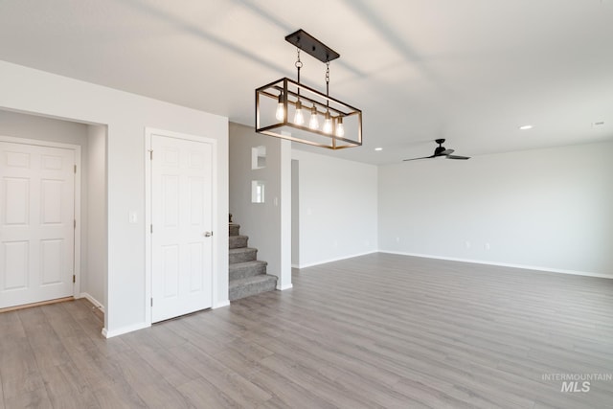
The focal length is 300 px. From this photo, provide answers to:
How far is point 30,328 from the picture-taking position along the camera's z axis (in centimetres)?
323

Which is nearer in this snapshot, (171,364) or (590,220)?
(171,364)

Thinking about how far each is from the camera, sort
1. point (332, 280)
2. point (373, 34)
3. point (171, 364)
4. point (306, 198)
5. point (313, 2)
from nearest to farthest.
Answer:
point (313, 2) → point (373, 34) → point (171, 364) → point (332, 280) → point (306, 198)

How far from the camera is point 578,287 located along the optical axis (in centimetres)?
481

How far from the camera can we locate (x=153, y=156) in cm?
335

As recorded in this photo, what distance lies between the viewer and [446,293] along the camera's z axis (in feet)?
14.8

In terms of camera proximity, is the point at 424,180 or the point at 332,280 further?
the point at 424,180

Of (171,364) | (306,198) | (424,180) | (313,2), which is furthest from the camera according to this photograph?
(424,180)

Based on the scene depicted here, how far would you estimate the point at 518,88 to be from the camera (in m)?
3.00

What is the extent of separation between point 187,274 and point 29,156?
8.80 ft

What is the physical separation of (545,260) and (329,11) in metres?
6.76

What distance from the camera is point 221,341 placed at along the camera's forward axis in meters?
2.93

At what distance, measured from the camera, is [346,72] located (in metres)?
2.61

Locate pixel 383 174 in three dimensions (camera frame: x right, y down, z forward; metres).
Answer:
(2.17, -0.84, 8.45)

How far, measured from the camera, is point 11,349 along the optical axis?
2.75m

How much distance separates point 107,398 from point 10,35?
259 centimetres

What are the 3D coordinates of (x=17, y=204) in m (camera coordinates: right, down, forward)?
(-3.74, 0.00, 3.89)

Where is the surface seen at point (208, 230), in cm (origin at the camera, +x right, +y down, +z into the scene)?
(-125, 33, 384)

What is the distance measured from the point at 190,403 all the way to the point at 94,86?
293cm

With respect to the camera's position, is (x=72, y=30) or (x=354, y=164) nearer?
(x=72, y=30)

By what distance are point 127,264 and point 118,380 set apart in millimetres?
1214

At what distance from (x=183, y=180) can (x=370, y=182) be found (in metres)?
5.73

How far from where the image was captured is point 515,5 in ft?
5.75
